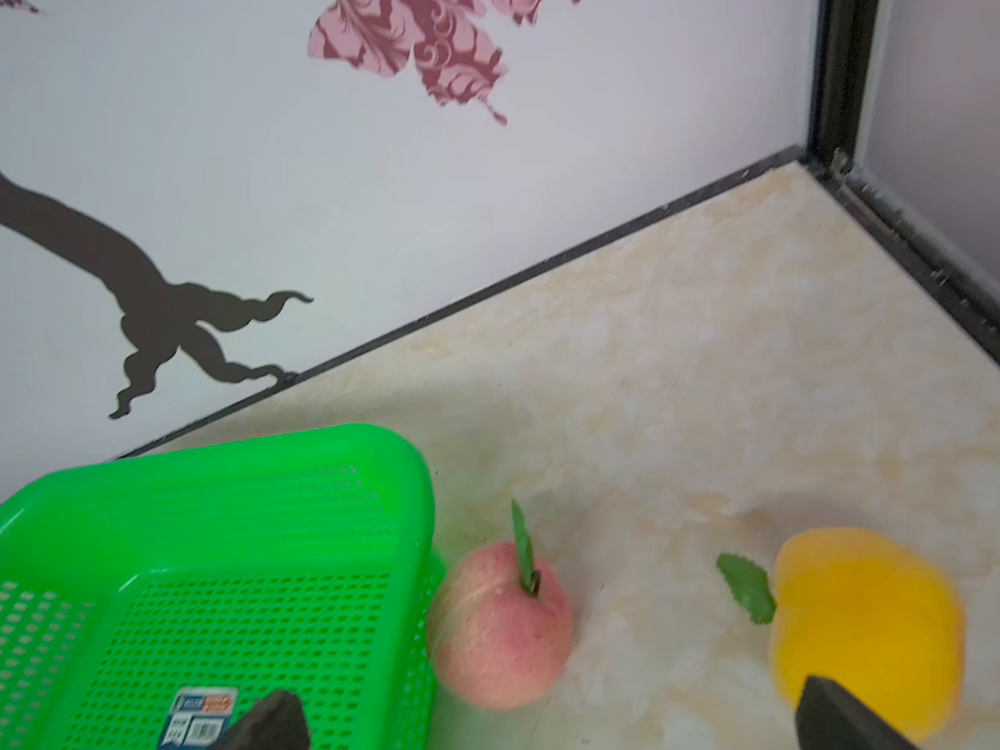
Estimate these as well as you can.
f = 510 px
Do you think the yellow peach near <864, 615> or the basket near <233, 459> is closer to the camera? yellow peach
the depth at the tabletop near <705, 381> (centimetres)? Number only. 35.1
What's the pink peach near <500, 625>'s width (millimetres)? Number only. 72
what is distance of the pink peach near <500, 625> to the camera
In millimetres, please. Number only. 235
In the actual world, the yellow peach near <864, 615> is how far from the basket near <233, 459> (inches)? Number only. 13.5
